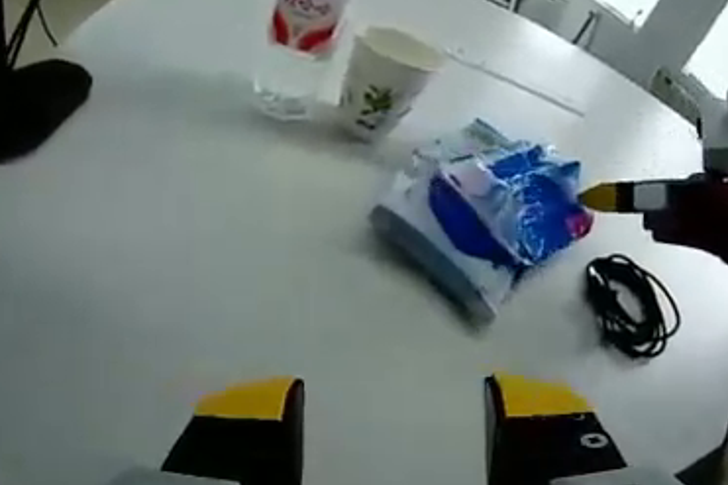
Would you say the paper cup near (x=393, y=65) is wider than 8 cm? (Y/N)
N
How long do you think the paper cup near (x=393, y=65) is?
9.2 cm
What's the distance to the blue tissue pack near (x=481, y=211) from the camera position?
28.7 cm
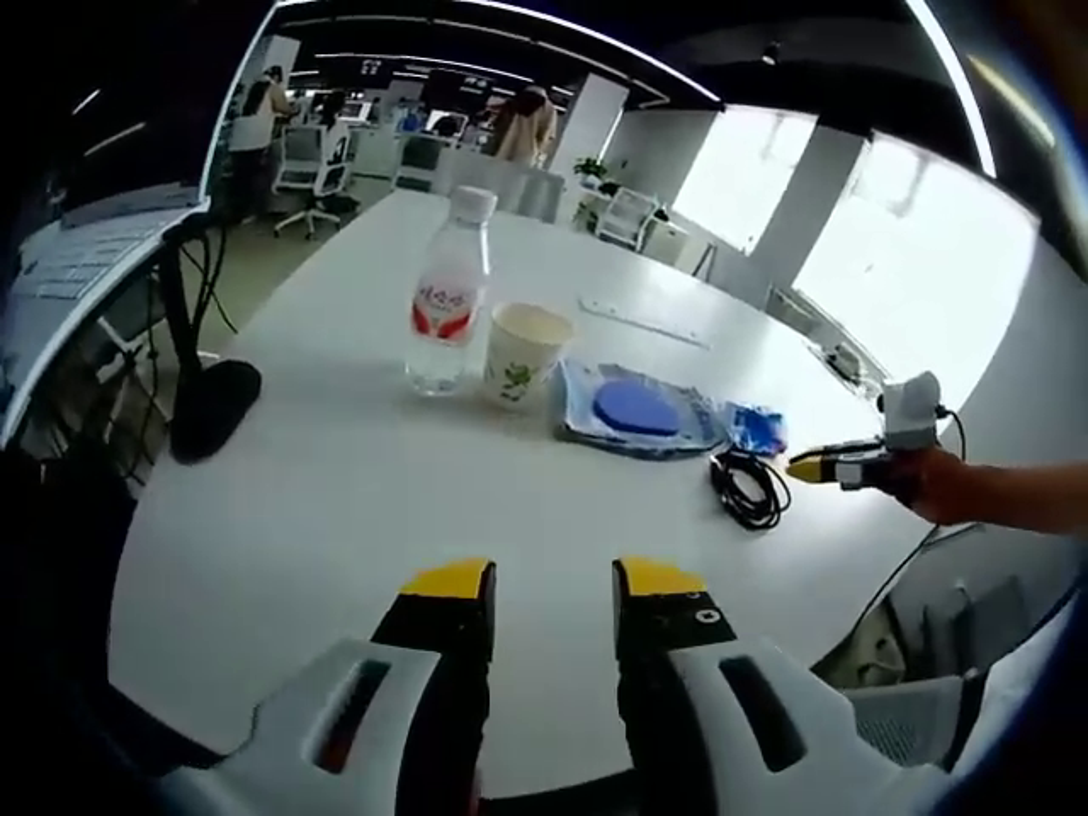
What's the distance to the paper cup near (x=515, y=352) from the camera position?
28.0 cm
